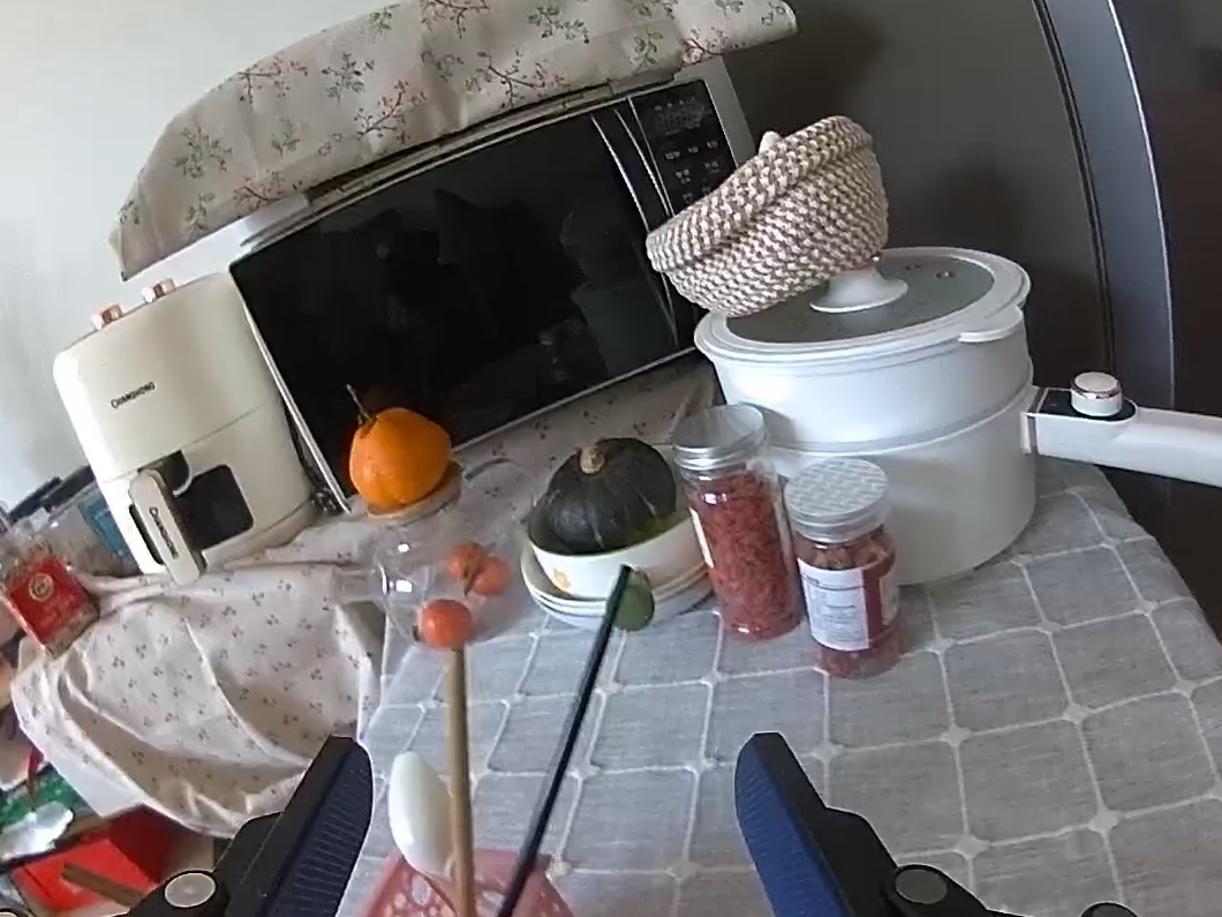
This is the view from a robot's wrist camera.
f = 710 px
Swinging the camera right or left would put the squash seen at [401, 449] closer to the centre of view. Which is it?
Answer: Left
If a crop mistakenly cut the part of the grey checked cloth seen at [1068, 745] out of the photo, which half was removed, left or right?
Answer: Right
